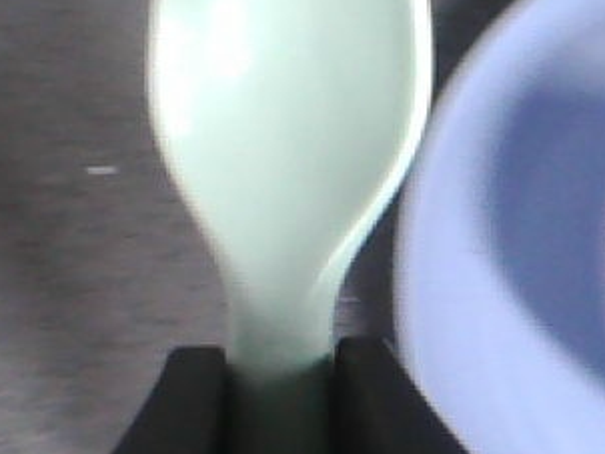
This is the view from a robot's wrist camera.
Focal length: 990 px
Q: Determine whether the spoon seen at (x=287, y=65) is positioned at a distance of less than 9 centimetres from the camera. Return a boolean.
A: false
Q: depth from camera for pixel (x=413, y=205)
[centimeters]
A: 28
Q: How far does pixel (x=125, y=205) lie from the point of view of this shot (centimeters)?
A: 30
